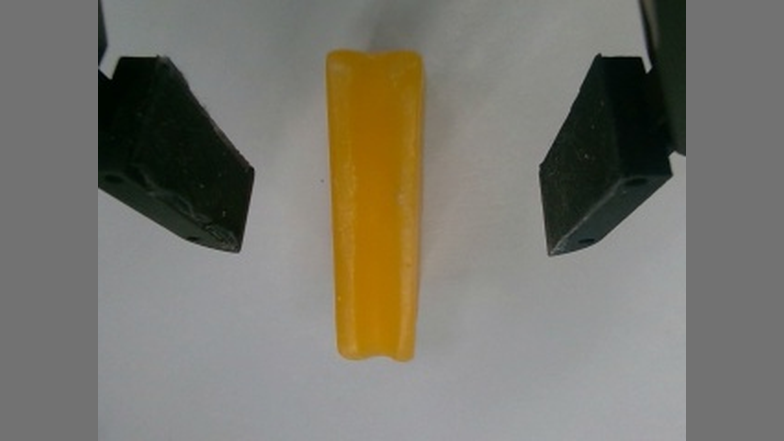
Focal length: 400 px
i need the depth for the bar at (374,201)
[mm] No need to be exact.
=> 130 mm
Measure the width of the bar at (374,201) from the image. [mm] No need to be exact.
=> 29 mm
